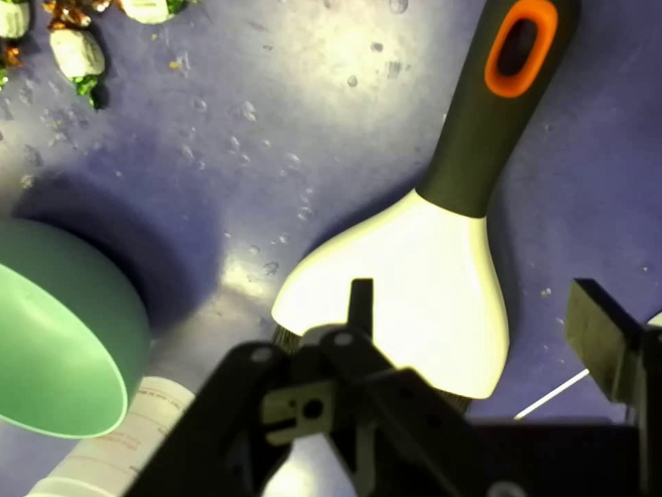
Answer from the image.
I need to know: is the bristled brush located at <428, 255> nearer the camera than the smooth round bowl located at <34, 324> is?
Yes.

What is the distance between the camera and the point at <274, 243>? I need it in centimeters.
31.4 centimeters.

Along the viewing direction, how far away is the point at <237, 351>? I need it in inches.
4.6 inches.

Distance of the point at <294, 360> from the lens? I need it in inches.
4.8 inches.

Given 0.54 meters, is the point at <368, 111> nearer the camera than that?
Yes.

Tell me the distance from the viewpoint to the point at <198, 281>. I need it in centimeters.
35.3 centimeters.

